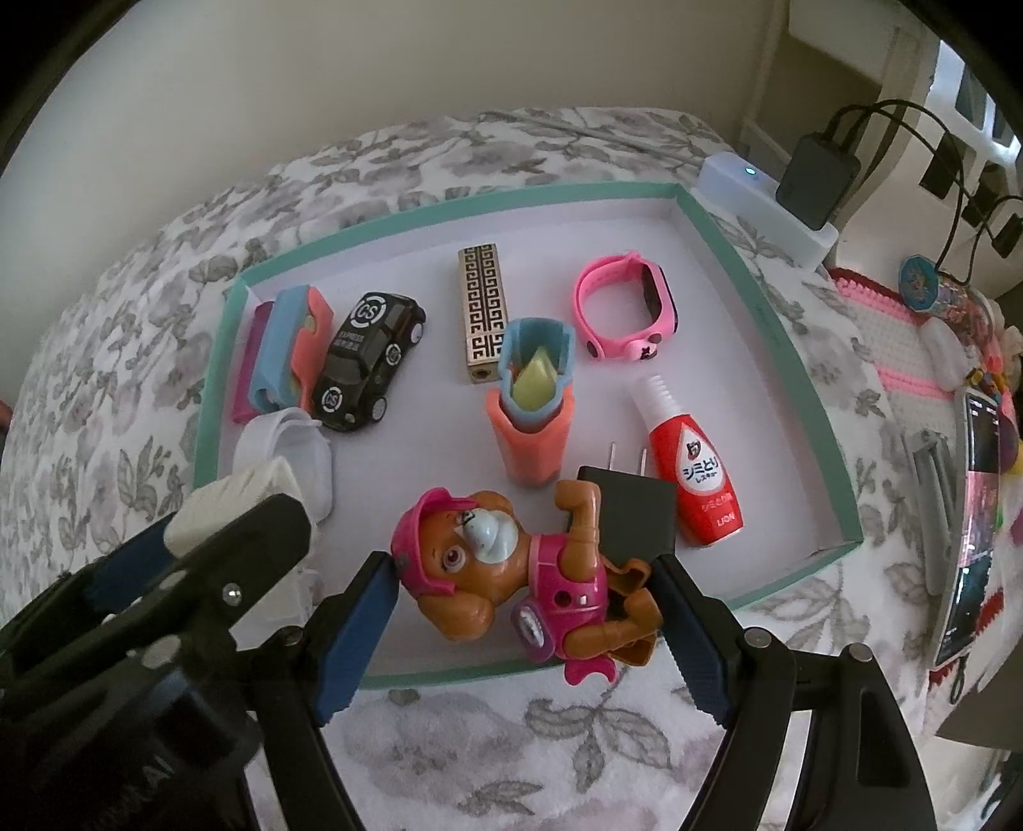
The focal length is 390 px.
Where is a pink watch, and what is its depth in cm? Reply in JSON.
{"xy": [623, 307], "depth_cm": 19.3}
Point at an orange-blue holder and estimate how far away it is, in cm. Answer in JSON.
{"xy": [534, 409], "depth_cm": 10.0}
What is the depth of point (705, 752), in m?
0.12
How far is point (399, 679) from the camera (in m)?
0.12
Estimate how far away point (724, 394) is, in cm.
17.4
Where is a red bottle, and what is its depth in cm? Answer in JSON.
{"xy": [693, 480], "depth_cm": 14.1}
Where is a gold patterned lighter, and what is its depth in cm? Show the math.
Location: (483, 314)
Endpoints: (462, 314), (507, 311)
Size in pixels = √((507 - 462)² + (314 - 311)²) = 45 px
Real size ≈ 2.1 cm
Depth = focal length × real size / size in pixels = 390 × 2.1 / 45 = 18.2 cm
